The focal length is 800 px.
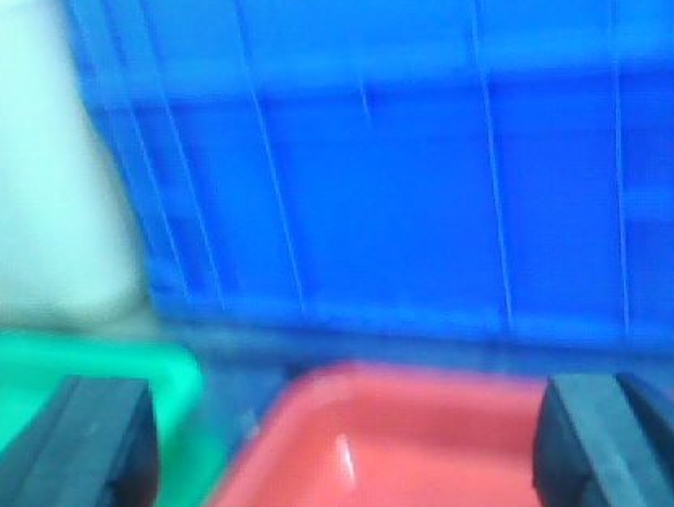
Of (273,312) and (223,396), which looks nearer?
(223,396)

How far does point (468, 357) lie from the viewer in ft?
1.54

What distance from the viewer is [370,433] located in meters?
0.41

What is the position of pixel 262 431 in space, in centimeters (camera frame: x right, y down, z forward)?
(-3.7, 8.8, 39.8)

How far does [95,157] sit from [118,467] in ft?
1.63

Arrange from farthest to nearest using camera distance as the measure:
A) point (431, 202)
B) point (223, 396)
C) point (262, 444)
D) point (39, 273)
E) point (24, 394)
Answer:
point (39, 273) > point (24, 394) > point (223, 396) > point (431, 202) > point (262, 444)

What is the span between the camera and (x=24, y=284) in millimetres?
595

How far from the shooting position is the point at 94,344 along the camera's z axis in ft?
1.66

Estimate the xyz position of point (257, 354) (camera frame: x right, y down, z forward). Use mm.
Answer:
(-52, 65, 519)

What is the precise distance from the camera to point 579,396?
10.6cm

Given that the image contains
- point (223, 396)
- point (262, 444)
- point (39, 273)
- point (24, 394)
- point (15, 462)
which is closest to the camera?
point (15, 462)

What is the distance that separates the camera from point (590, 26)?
374 millimetres

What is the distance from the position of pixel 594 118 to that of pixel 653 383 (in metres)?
0.14

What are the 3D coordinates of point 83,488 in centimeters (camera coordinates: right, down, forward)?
(-2.8, 2.6, 9.0)

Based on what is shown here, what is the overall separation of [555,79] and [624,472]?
0.33 metres

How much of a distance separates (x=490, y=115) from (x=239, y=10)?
0.15 metres

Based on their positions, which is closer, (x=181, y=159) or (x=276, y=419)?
(x=276, y=419)

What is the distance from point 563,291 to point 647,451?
367mm

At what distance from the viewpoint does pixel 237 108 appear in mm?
477

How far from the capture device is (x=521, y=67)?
1.295 feet

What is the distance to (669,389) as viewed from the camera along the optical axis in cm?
41.3

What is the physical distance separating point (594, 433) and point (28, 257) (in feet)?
1.78
